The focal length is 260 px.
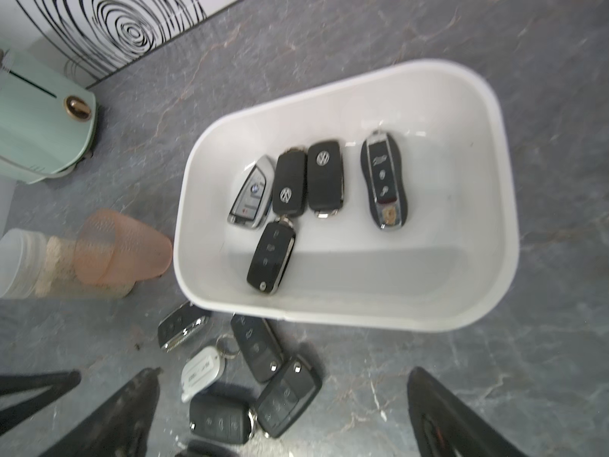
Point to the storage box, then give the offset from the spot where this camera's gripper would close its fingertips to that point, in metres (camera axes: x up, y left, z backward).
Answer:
(499, 237), offset (0.046, -0.112, -0.053)

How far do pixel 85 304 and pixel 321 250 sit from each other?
14.71 inches

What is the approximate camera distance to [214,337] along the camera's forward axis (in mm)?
268

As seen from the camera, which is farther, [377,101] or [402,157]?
[402,157]

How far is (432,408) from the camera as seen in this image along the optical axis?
8.4 cm

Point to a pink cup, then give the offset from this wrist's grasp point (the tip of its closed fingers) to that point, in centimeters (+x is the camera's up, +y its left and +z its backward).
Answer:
(124, 250), offset (3.0, 17.6, -15.0)

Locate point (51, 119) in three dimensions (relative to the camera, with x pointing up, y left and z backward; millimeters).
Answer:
(160, 397, -367)

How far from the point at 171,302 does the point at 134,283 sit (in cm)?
7.4

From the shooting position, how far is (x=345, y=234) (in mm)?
236

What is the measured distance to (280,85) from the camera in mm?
306

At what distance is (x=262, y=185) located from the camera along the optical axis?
0.27 m

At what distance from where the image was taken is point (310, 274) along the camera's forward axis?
0.24 meters

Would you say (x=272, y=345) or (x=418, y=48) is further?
(x=418, y=48)

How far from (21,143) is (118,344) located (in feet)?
1.08

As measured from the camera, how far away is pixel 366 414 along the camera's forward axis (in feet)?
0.67

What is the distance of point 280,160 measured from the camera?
261mm

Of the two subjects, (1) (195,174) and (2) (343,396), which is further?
(1) (195,174)

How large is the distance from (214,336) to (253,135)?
0.20m

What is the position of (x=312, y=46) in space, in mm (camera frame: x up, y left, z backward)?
(199, -8, -301)
